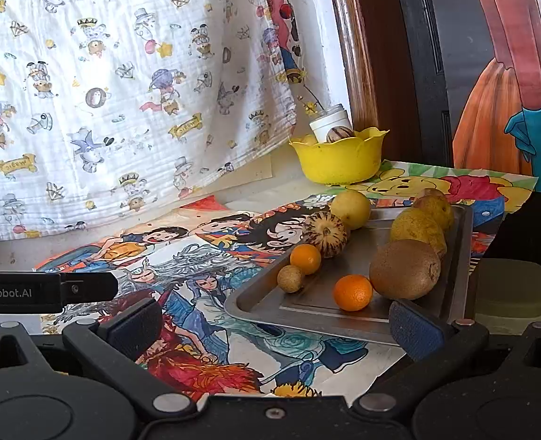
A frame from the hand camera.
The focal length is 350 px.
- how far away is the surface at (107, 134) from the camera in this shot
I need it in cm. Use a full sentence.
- The camera is separated from the surface at (107, 134) by 51.6 cm.
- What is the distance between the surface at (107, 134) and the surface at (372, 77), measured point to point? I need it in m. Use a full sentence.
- Measured point to point, the surface at (107, 134) and the surface at (372, 77) are 0.598 m apart.
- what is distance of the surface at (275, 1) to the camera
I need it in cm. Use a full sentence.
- The range from the camera to the surface at (275, 1) is 72.2 cm.
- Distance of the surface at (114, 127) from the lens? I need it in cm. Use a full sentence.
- The estimated depth of the surface at (114, 127) from the camera is 52.1 cm.
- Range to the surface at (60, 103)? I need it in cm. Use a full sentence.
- Along the camera's viewing axis, the surface at (60, 103) is 46.5 cm out.
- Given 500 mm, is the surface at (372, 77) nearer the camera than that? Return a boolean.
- false
